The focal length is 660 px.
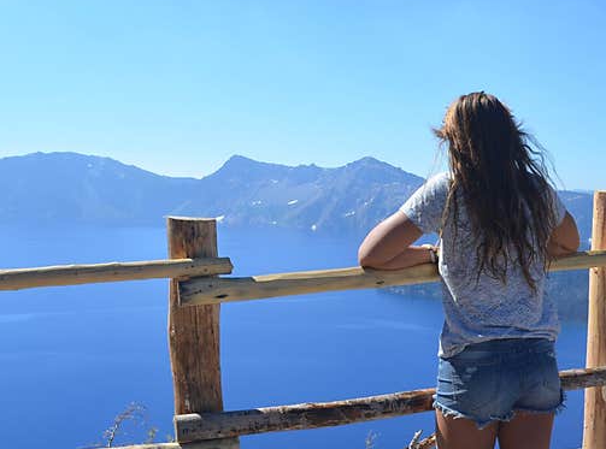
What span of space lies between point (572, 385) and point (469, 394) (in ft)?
3.91

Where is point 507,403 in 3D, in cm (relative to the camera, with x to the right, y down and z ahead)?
(59, 52, 183)

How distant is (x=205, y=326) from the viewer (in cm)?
251

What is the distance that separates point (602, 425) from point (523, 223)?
169 centimetres

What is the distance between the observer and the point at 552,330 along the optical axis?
1935 millimetres

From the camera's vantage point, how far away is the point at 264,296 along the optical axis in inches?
95.7

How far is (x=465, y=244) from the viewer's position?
190 cm

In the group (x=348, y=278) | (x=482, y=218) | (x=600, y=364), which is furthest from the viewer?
(x=600, y=364)

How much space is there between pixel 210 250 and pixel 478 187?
1111 millimetres

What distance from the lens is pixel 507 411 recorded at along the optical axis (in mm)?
1832

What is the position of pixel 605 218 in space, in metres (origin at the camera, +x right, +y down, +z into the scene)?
(1.39, -0.03, 2.87)

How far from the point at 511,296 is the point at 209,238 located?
1.16m

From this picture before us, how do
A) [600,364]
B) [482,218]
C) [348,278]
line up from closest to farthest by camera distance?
1. [482,218]
2. [348,278]
3. [600,364]

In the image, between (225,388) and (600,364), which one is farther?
(225,388)

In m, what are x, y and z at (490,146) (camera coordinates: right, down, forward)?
(0.53, -0.22, 1.82)

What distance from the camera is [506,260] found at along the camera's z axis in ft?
6.10

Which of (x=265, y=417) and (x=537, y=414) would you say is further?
(x=265, y=417)

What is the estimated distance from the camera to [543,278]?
1.94 m

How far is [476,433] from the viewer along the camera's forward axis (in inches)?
74.0

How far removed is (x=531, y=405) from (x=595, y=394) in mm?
1345

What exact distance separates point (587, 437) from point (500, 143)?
197cm

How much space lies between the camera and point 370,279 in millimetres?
2405

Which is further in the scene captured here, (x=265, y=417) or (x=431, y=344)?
(x=431, y=344)
